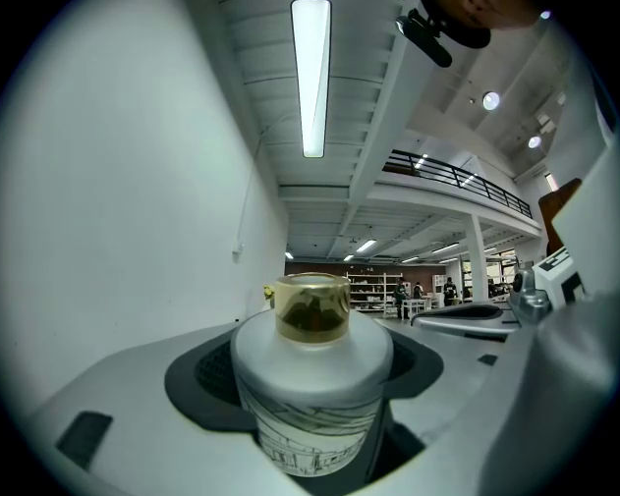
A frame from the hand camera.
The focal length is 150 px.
Tell me the distance between the point at (x=289, y=269) and the point at (x=191, y=226). In cm, please. Answer in JSON.
Answer:
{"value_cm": 494.5}
Tell me the distance between the point at (x=212, y=322) and the point at (x=182, y=223). In cm, please. Answer in JSON.
Answer:
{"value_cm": 61.3}
Tell me the distance between the point at (x=364, y=120) and the point at (x=432, y=223). In cm, please. Answer in JSON.
Answer:
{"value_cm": 292.7}
How far does the camera sit from the point at (x=289, y=269) (cm)? Answer in JSON.
Answer:
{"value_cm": 546.1}
From where the camera stands, is the point at (x=182, y=223) or the point at (x=432, y=223) closer? Answer in JSON.
Answer:
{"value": "point at (x=182, y=223)"}
please estimate depth for the point at (x=212, y=322)
In cm, please. Answer in JSON.
Answer:
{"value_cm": 75.8}
Assess if the point at (x=364, y=120) is at a larger distance from the camera than the point at (x=393, y=202). Answer in JSON.
Answer:
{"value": false}
Can you tell how far the point at (x=191, y=226) is from the camera (cm)? Answer in JSON.
Answer:
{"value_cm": 60.6}
